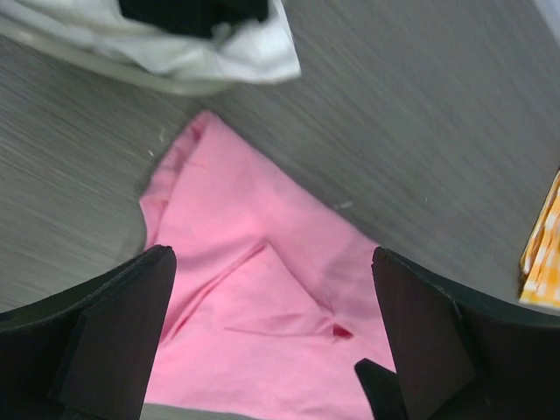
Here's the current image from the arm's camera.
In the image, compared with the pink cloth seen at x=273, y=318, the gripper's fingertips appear higher.
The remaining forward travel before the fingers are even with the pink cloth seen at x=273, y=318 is 54 millimetres.
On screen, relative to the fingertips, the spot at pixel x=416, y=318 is lower.
